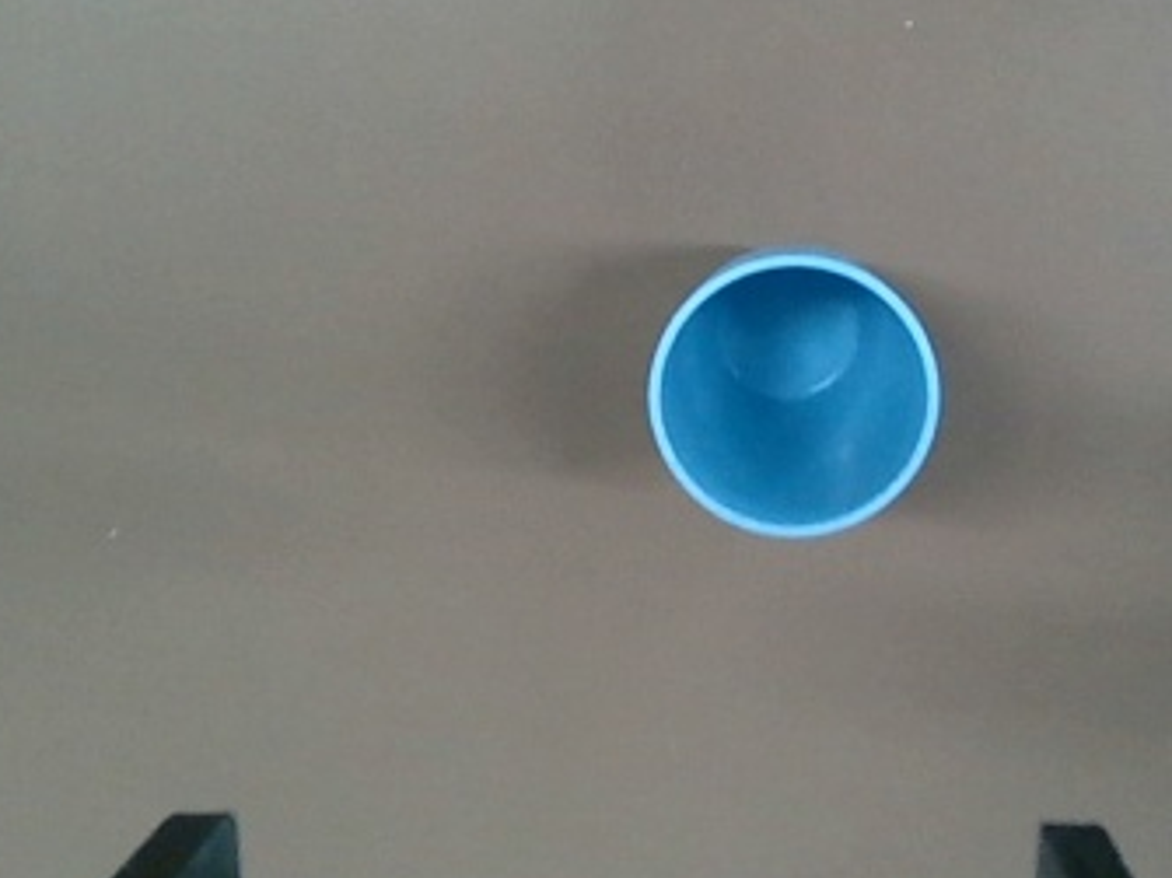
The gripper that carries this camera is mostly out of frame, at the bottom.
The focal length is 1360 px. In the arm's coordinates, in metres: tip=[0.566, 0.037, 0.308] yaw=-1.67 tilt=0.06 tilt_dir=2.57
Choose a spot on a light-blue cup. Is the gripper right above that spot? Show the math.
Light-blue cup: at (795, 376)
Where the gripper would land: (722, 397)
Offset right in the picture ~ 0.025 m
Offset up in the picture ~ 0.000 m
Picture right, in the arm's axes = (cos(yaw), sin(yaw)) = (cos(-1.67), sin(-1.67)) = (-0.099, -0.995)
Picture up, in the arm's axes = (-sin(yaw), cos(yaw)) = (0.995, -0.099)
Move = offset right * picture right + offset up * picture up = 0.025 * (-0.099, -0.995) + 0.000 * (0.995, -0.099) = (-0.002, -0.025) m
New position = tip + move = (0.566, 0.037) + (-0.002, -0.025) = (0.564, 0.012) m
Length of the move = sqrt((-0.002)**2 + (-0.025)**2) = 0.025 m
Lined up (within 0.02 m)? 0.025 >= 0.02, so no
